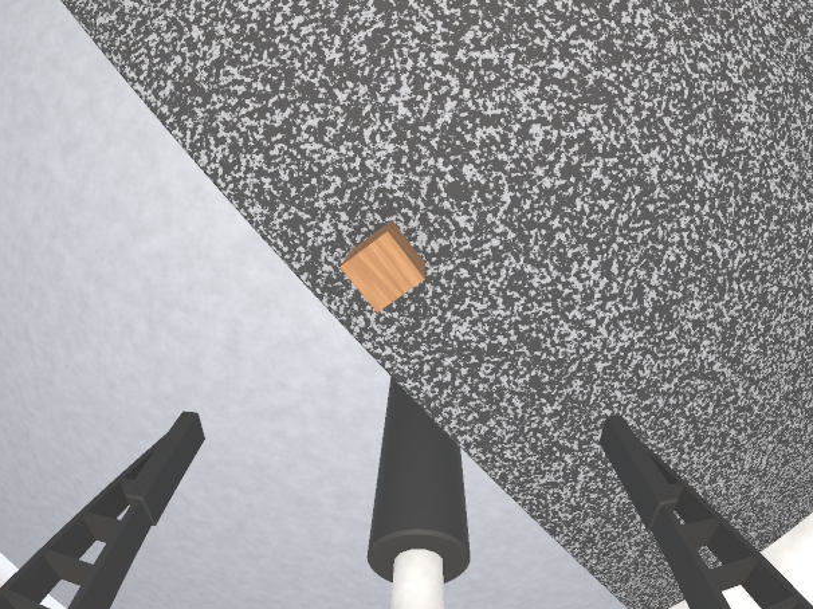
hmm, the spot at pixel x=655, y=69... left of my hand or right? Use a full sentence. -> Relative to the end effector, the spot at pixel x=655, y=69 falls on the right.
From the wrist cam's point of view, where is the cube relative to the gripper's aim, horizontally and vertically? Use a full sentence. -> To face the cube head-on, the hand should translate 0.010 metres to the left and 0.007 metres up.
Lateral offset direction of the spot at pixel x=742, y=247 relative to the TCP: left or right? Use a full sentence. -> Relative to the gripper, the spot at pixel x=742, y=247 is on the right.
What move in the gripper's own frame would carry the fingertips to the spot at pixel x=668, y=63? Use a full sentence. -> Using the gripper's own axes, the move from the fingertips to the spot at pixel x=668, y=63 is 0.158 metres to the right, 0.133 metres up and 0.154 metres forward.
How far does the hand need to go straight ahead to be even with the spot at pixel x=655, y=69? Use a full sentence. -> The remaining forward travel before the fingers are even with the spot at pixel x=655, y=69 is 0.155 metres.
